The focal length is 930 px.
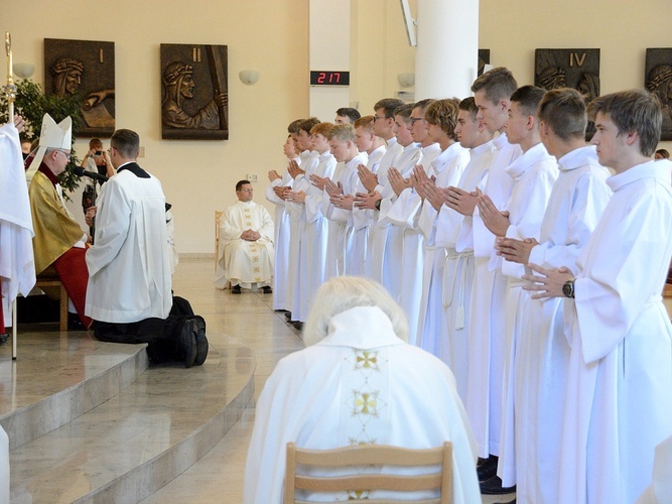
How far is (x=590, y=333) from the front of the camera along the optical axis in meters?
3.29

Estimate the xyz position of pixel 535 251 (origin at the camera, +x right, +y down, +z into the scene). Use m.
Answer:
(0.80, 0.00, 3.69)

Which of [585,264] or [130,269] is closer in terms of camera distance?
[585,264]

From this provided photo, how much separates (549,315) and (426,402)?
1409 mm

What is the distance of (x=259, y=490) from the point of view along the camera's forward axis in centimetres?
251

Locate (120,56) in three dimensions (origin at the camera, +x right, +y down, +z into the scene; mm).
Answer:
(-3655, -3305, 15751)

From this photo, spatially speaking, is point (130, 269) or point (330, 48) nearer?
point (130, 269)

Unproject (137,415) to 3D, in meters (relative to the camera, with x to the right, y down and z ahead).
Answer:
(-1.15, 0.95, 5.38)

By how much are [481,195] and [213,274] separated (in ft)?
32.9

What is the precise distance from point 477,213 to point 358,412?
218 centimetres

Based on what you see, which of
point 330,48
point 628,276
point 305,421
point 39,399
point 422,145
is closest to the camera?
point 305,421

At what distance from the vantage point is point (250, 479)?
2.59 metres

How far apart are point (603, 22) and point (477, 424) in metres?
12.6

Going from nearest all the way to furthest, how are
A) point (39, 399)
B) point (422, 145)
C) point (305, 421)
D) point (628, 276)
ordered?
point (305, 421), point (628, 276), point (39, 399), point (422, 145)

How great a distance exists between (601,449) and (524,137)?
154cm

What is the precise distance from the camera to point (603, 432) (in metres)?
3.32

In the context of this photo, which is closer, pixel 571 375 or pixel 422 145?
pixel 571 375

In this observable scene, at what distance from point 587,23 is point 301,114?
5175 mm

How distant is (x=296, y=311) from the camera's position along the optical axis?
9.44 metres

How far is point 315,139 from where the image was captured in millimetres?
8988

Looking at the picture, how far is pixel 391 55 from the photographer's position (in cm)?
1270

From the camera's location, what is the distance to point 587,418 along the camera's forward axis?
11.0 ft

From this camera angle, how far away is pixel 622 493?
131 inches
